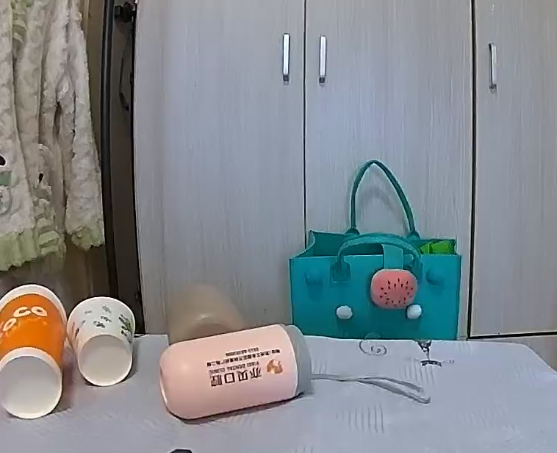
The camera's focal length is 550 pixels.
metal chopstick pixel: Metal chopstick not found
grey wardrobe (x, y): (377, 79)
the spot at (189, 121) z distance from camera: 43.2 inches
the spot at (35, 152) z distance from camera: 36.3 inches
